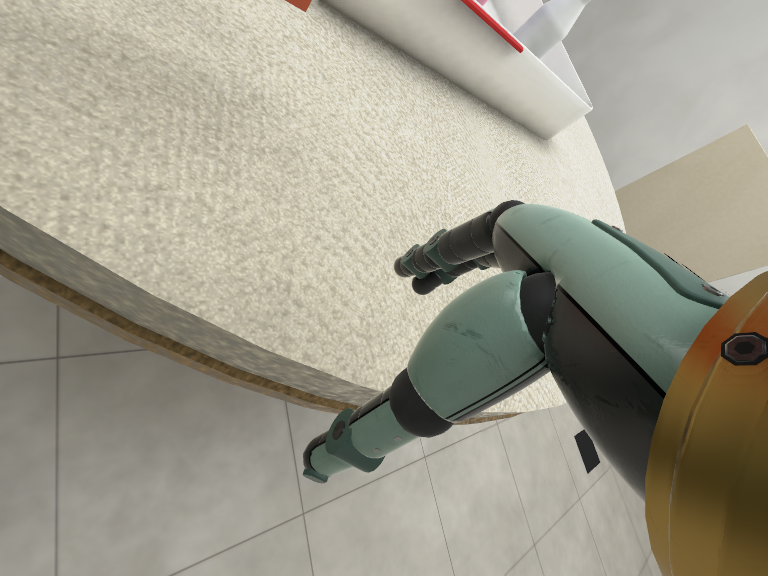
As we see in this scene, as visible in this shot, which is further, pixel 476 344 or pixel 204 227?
pixel 204 227

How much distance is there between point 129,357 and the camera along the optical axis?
2.557 ft

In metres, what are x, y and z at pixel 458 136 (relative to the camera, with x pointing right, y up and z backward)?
(0.095, 0.193, -0.458)

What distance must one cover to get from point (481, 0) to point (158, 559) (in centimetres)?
122.2

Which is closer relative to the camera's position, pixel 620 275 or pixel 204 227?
pixel 620 275

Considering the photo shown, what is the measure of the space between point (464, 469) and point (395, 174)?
1238 millimetres

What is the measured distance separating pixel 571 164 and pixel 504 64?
0.367 m

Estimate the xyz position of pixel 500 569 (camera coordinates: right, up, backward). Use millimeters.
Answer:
(396, -957, -1221)

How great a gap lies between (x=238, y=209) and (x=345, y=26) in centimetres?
28.2

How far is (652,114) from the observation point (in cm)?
224.4

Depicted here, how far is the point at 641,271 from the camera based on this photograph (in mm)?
63

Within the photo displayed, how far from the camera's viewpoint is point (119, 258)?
6.67 inches

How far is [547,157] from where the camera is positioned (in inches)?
26.58

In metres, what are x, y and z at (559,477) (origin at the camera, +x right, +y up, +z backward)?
(0.797, -0.860, -1.630)

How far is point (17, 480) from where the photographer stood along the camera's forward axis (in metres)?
0.618

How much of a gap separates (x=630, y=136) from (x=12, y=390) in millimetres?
3060

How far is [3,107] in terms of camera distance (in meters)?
0.162

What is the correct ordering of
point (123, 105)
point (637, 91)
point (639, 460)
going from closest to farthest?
point (639, 460)
point (123, 105)
point (637, 91)

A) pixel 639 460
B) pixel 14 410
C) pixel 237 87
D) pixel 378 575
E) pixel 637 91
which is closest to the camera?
pixel 639 460

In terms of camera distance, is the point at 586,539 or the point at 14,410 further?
the point at 586,539

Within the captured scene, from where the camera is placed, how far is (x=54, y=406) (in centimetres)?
67.9

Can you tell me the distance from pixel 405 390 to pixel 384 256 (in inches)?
8.01

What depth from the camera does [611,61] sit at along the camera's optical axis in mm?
2412
